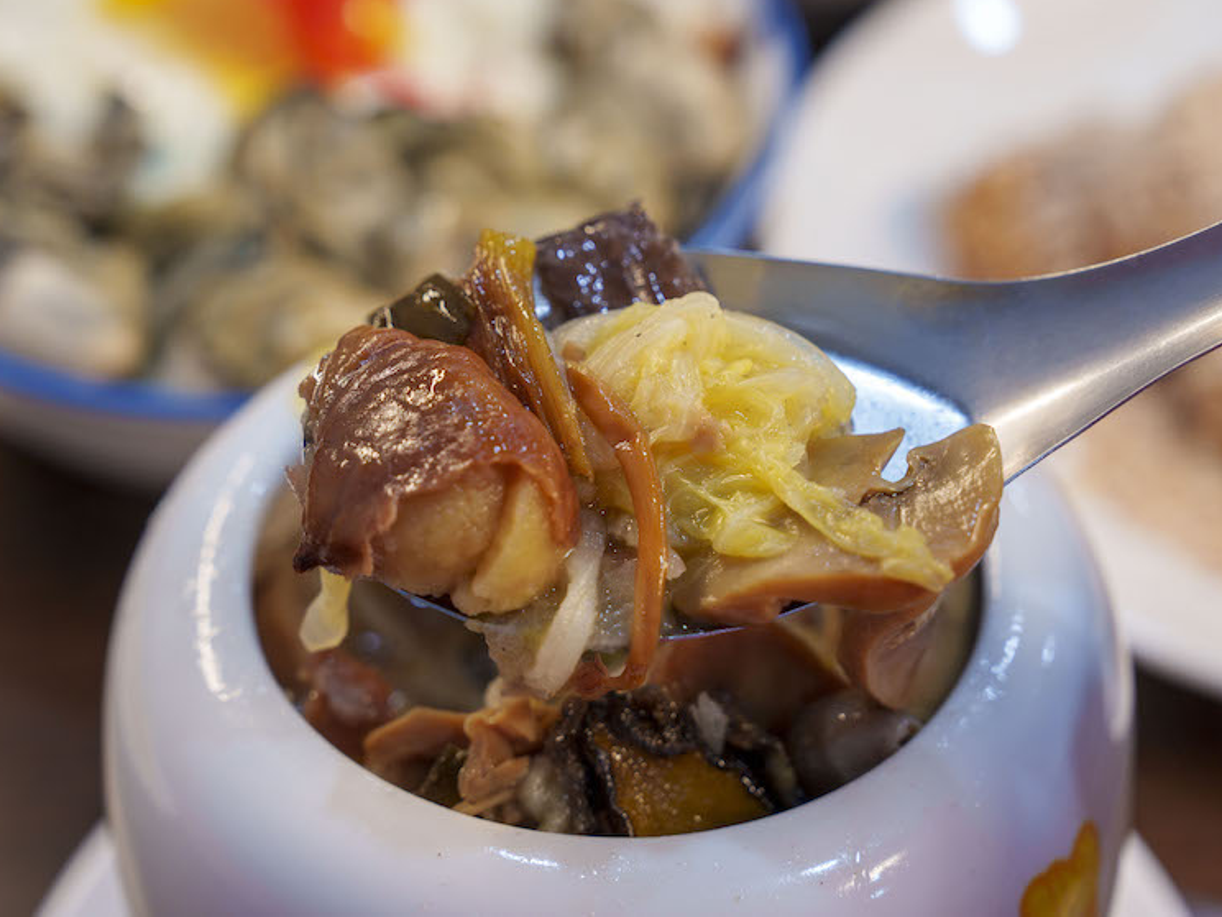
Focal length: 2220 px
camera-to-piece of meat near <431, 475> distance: 18.7 centimeters.
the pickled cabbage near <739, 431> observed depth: 20.3 centimeters.
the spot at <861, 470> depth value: 20.6 centimeters.
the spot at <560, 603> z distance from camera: 19.3 centimeters.
